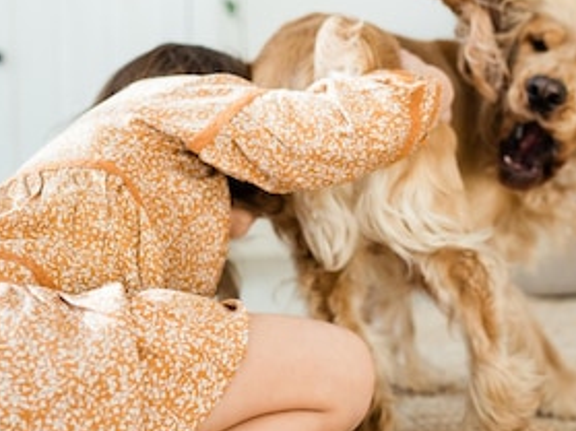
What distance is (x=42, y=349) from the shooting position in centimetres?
90

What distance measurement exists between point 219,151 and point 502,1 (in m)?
0.58

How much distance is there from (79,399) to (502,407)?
0.63 meters

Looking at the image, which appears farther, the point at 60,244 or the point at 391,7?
the point at 391,7

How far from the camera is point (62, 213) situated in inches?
41.0

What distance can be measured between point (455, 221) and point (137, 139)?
0.44 m

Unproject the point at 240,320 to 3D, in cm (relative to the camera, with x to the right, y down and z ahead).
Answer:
(-4, 10, 101)

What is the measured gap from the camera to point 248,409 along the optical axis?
1.02m

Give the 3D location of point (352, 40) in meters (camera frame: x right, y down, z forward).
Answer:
(0.07, -0.20, 1.27)

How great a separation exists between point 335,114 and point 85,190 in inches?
9.8

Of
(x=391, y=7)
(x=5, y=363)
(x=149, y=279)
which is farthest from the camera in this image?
(x=391, y=7)

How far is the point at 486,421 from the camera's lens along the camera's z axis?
4.46ft

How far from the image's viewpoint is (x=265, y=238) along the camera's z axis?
3.18 metres

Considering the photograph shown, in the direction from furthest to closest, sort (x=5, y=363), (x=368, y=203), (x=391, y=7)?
(x=391, y=7), (x=368, y=203), (x=5, y=363)

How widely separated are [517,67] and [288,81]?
0.34 meters

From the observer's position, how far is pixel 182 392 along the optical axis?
0.95 metres

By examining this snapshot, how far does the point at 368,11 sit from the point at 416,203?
1.97m

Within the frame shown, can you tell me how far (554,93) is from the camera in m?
1.47

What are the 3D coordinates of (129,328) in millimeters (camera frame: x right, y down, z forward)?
(-132, 94, 930)

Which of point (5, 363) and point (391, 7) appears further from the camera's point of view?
point (391, 7)

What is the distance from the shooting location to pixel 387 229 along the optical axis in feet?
4.34

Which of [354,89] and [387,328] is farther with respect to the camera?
[387,328]

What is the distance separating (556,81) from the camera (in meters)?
1.47
